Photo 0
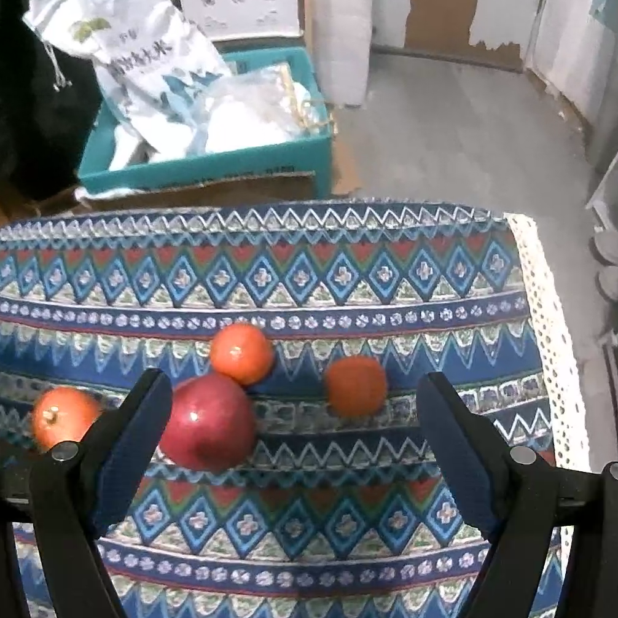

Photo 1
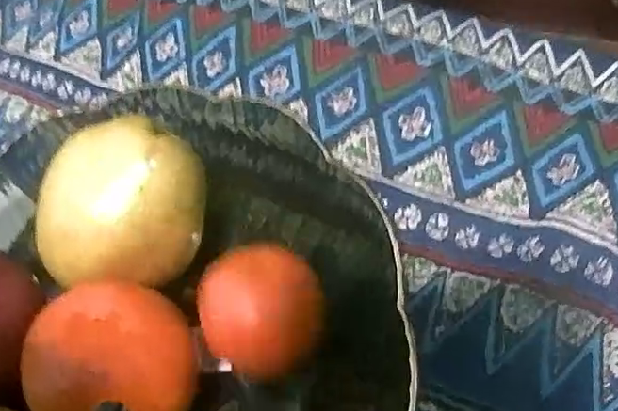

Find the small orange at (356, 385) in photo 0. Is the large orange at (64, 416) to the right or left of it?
Left
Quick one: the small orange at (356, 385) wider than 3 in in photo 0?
No
